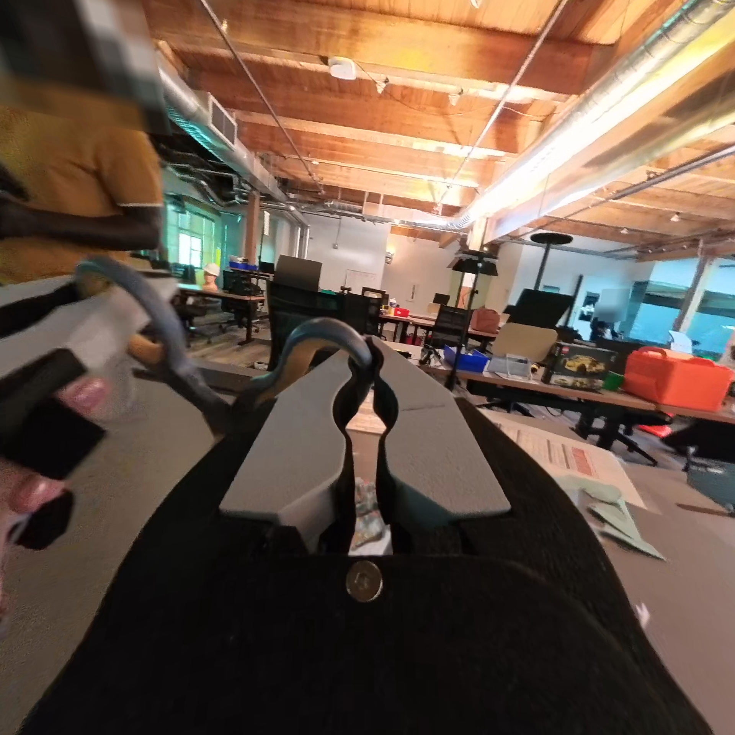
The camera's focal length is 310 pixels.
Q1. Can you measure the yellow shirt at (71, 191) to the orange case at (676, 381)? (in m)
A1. roughly 2.75 m

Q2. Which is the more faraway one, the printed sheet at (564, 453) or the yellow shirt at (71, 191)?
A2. the yellow shirt

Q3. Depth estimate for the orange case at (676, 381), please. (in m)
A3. roughly 1.80 m

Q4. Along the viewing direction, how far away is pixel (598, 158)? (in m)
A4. roughly 3.33 m

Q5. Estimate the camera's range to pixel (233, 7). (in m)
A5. roughly 2.83 m

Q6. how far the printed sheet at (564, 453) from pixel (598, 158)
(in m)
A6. roughly 4.23 m

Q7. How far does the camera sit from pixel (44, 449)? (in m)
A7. roughly 0.12 m

